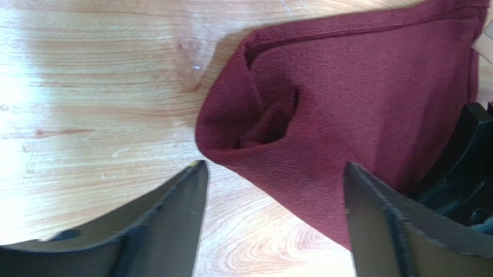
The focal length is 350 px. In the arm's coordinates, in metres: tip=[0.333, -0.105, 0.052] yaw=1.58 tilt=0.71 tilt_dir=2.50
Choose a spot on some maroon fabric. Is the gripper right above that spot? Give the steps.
Maroon fabric: at (345, 88)
Going straight down, the gripper lands at: (252, 151)
Offset right in the image ≈ 0.065 m
Offset up in the image ≈ 0.022 m
Image right, in the arm's axes = (cos(yaw), sin(yaw)) = (cos(1.58), sin(1.58)) = (-0.009, 1.000)
Image up, in the arm's axes = (-sin(yaw), cos(yaw)) = (-1.000, -0.009)
Move = offset right · image right + offset up · image up = 0.065 · (-0.009, 1.000) + 0.022 · (-1.000, -0.009) = (-0.023, 0.065) m
Target = tip + move = (0.333, -0.105) + (-0.023, 0.065) = (0.310, -0.040) m
Length of the move = √((-0.023)² + 0.065²) = 0.069 m
Lined up (within 0.02 m)? 0.069 ≥ 0.02, so no
